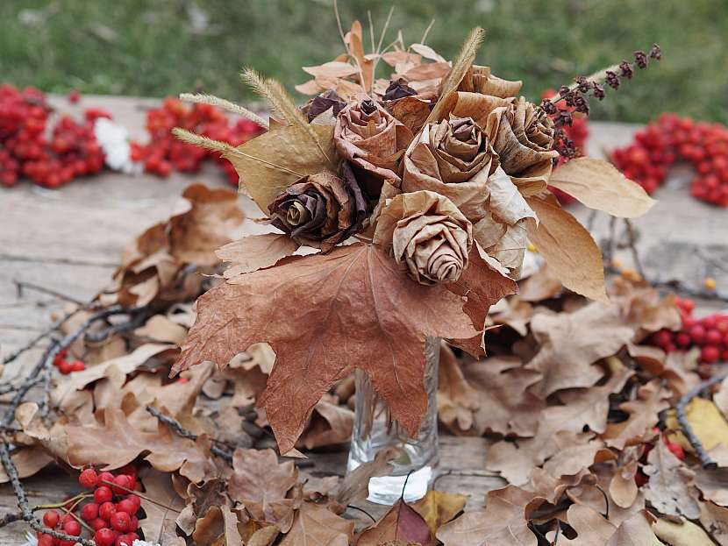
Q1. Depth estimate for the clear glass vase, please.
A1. 77.9 centimeters

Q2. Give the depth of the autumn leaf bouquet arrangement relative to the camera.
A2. 63.8 centimeters

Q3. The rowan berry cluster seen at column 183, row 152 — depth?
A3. 116.1 centimeters

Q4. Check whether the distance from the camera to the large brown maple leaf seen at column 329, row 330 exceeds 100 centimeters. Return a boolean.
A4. false

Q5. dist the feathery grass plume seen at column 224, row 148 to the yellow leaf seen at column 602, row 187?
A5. 21.4 centimeters

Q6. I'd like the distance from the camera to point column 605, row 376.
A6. 88.4 centimeters

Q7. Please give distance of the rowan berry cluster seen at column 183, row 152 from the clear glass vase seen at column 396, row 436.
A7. 47.1 centimeters

